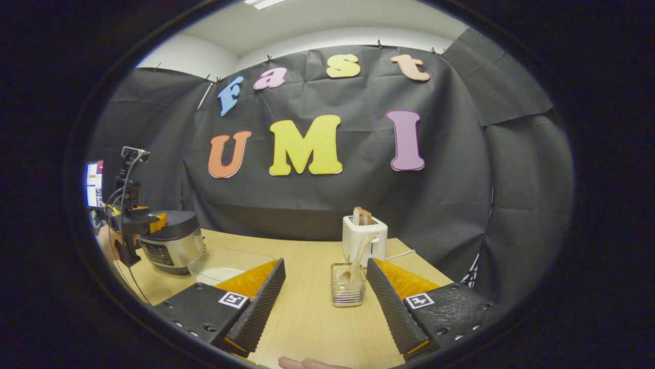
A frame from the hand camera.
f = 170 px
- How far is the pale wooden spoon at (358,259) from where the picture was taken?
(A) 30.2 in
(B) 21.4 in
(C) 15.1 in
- (C)
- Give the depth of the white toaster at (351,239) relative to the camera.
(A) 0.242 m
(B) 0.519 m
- (B)
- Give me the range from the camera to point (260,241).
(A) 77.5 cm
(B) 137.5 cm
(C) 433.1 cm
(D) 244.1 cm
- (A)
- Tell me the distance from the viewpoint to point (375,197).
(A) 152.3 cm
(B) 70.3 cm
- (B)
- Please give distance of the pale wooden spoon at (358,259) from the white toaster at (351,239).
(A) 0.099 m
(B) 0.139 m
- (B)
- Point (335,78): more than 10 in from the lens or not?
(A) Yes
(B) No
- (A)
